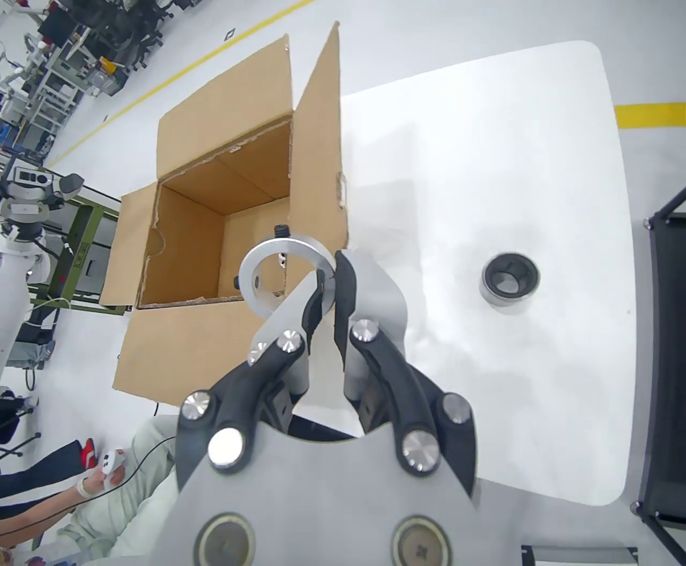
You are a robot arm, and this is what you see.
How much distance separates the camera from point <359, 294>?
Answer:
101mm.
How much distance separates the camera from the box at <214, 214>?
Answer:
553mm.
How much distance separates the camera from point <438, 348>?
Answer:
339mm.
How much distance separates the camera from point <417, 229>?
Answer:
385mm.
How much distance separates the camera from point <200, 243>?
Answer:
516mm.
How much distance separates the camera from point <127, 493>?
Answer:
679mm.
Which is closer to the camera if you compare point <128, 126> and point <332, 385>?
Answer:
Point <332, 385>.
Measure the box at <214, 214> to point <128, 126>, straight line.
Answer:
3282mm.
